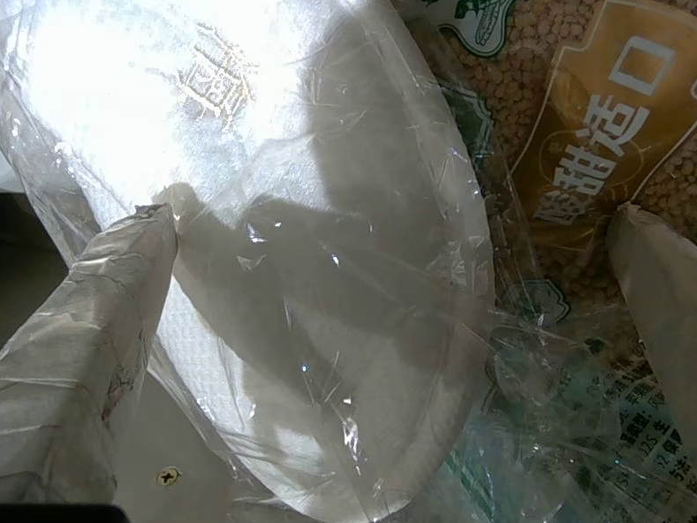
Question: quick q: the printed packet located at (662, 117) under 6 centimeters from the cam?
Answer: no

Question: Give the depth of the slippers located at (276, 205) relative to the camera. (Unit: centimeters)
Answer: about 12.7 centimeters

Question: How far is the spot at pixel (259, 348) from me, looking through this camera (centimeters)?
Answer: about 14.2 centimeters

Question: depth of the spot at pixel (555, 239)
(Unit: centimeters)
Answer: about 13.8 centimeters

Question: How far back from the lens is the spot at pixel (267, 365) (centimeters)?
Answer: about 14.2 centimeters

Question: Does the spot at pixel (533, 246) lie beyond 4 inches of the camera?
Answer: yes

